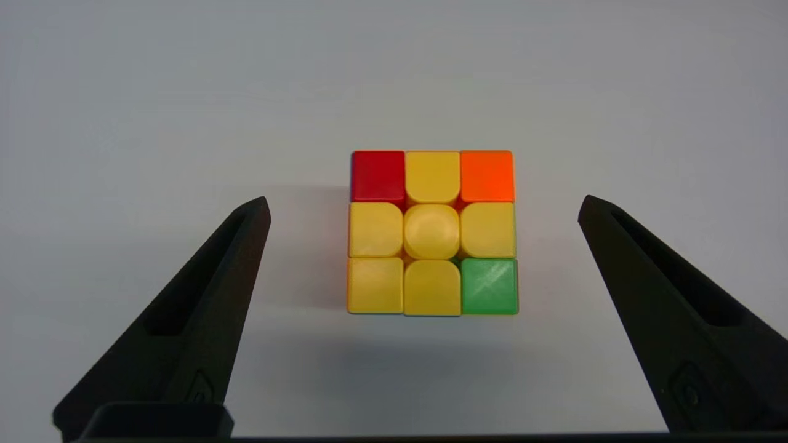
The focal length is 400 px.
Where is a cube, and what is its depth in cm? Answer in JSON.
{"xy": [433, 232], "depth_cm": 13.8}
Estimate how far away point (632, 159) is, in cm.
20.2
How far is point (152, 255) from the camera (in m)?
0.197
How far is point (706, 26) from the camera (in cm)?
21.4
